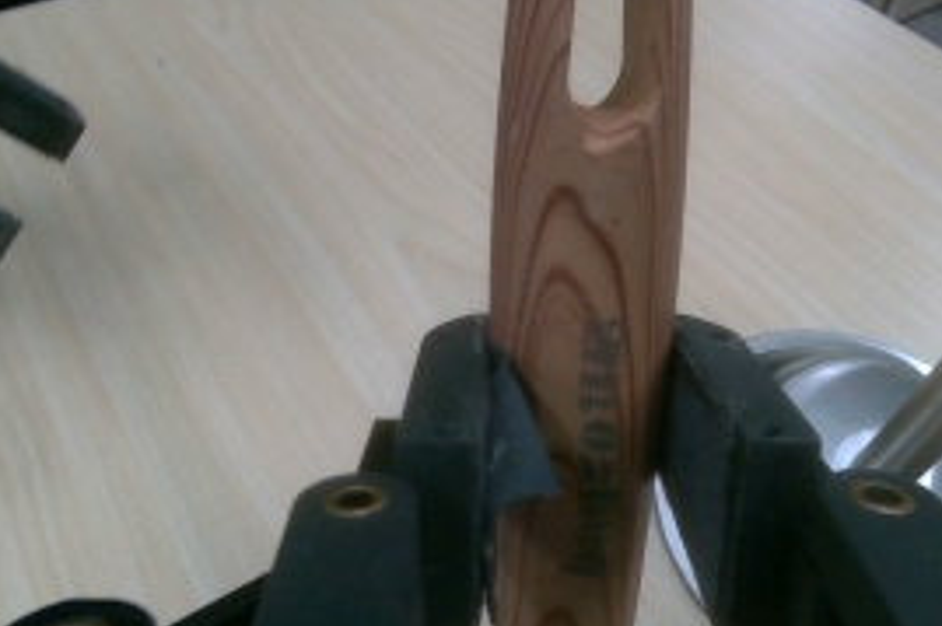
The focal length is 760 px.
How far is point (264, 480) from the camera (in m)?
0.268
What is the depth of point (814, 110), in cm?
40.1
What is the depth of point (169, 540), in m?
0.254
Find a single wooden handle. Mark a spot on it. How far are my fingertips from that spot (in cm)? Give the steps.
Where the fingertips would meet: at (566, 369), depth ~ 11.2 cm
Single wooden handle: at (590, 309), depth ~ 8.9 cm
Forward = object depth - fingertip depth = 8.9 - 11.2 = -2.3 cm
Right of the fingertips ~ 0.1 cm
Down from the fingertips ~ -0.8 cm
Total distance = sqrt(forward**2 + right**2 + down**2) = sqrt((-2.3)**2 + 0.1**2 + (-0.8)**2) = 2.4 cm
